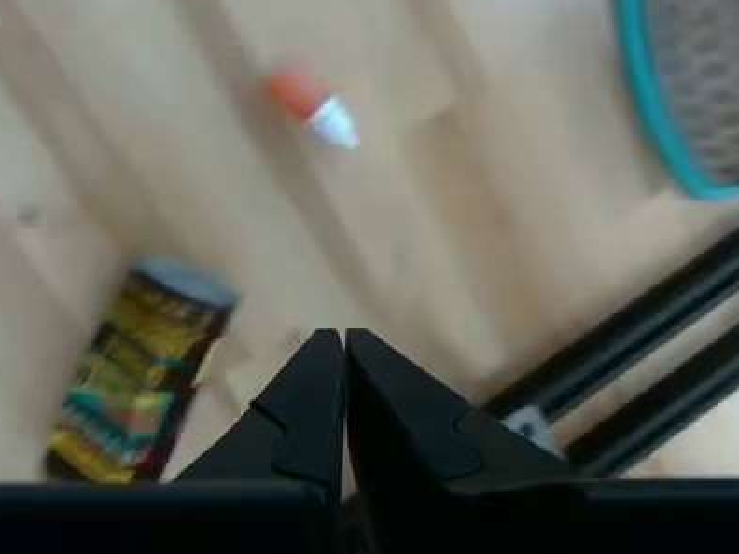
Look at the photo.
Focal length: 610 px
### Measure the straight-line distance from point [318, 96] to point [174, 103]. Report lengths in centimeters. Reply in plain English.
Measured point to point, point [318, 96] and point [174, 103] are 6.5 cm apart.

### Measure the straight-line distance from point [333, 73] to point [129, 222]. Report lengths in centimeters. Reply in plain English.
Measured point to point, point [333, 73] and point [129, 222] are 11.8 cm apart.

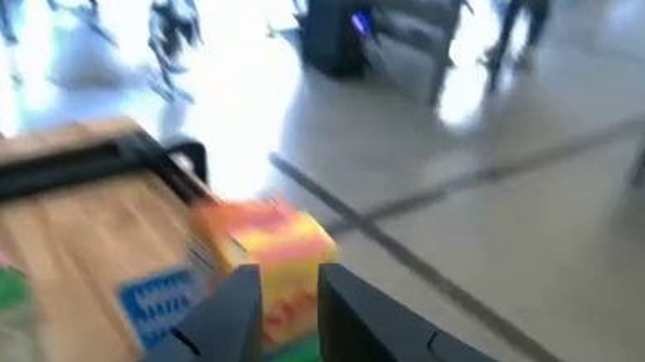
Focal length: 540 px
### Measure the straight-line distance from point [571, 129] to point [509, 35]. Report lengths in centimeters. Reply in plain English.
Measured point to point, point [571, 129] and point [509, 35] are 81.1 cm apart.

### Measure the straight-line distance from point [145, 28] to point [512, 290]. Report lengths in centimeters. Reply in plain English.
Measured point to point, point [145, 28] and point [512, 290] are 316.6 cm apart.

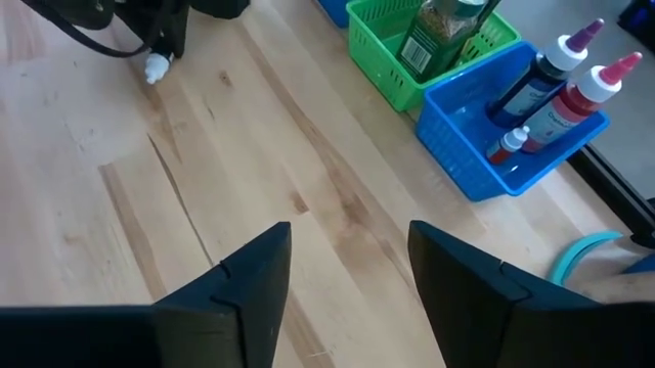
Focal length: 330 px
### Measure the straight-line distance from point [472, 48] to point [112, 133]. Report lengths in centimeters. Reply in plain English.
Measured point to point, point [472, 48] and point [112, 133] are 37.5 cm apart.

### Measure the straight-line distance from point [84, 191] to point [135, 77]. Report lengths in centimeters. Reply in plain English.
Measured point to point, point [84, 191] and point [135, 77] are 11.6 cm apart.

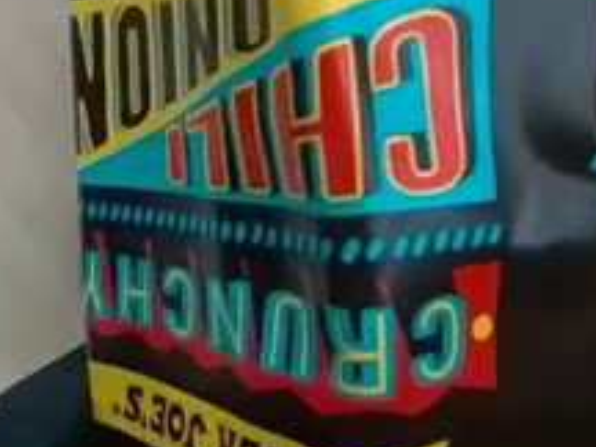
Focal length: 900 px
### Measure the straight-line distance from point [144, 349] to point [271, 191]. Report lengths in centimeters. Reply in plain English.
Measured point to point, point [144, 349] and point [271, 191] are 2.0 cm apart.

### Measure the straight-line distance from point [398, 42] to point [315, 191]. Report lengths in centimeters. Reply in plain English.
Measured point to point, point [398, 42] and point [315, 191] are 1.2 cm apart.

